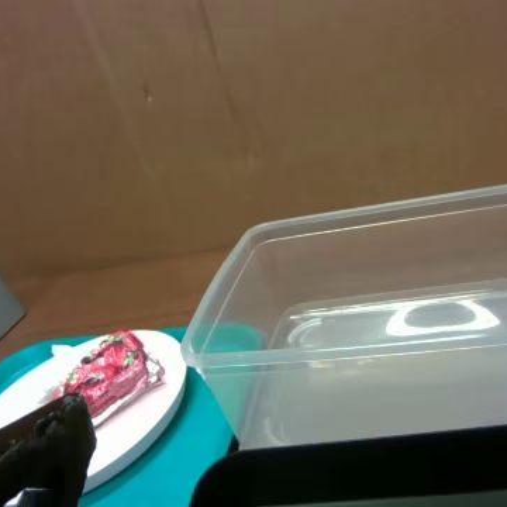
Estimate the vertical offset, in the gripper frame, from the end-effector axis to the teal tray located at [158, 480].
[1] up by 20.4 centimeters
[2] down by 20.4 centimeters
2
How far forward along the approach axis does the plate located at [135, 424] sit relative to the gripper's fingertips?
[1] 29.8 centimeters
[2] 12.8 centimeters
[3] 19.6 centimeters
3
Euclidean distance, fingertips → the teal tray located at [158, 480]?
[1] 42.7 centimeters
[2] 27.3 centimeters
2
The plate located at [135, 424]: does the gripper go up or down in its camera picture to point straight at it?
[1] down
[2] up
1
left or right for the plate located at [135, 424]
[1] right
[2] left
2
